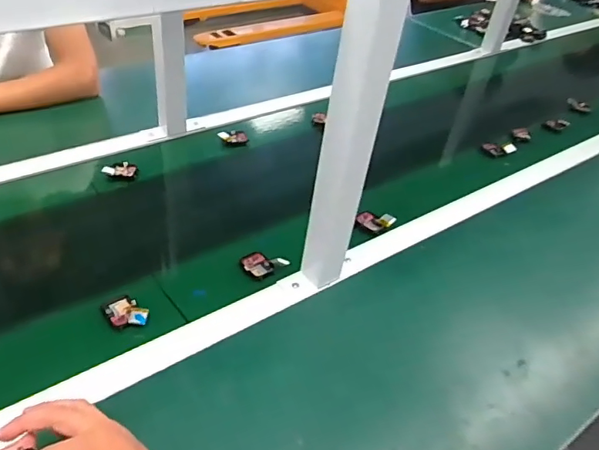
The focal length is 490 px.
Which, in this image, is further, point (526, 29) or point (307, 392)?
point (526, 29)

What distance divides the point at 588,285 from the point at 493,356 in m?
0.235

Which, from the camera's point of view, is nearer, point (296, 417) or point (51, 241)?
point (296, 417)

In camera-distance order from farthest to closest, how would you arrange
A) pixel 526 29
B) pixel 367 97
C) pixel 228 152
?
pixel 526 29 > pixel 228 152 > pixel 367 97

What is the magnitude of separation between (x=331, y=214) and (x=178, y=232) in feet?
1.740

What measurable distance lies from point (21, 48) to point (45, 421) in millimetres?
796

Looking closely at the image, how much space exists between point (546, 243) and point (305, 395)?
489 millimetres

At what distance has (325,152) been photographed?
1.783 feet

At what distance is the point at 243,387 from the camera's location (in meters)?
0.527

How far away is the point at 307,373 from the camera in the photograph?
573 millimetres

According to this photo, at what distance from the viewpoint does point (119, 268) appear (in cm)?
127.0

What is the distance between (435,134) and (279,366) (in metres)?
1.290

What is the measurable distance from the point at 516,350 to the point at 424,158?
1217mm

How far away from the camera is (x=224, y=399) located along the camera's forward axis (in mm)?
511

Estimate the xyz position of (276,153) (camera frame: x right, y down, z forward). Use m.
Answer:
(-0.044, -0.128, 0.890)

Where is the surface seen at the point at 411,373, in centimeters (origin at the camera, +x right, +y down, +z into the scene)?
(13.1, 17.6, 59.5)

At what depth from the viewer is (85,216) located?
1231 millimetres

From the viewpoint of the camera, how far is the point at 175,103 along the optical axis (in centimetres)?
84.2

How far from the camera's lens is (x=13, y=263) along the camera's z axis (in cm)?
115.0

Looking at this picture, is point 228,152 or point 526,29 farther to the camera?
point 526,29

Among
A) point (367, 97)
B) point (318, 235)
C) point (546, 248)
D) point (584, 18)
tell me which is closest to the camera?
point (367, 97)

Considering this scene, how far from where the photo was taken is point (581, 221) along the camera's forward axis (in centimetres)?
84.1

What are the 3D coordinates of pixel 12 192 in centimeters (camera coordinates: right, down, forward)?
(-69.6, -7.8, 114.2)
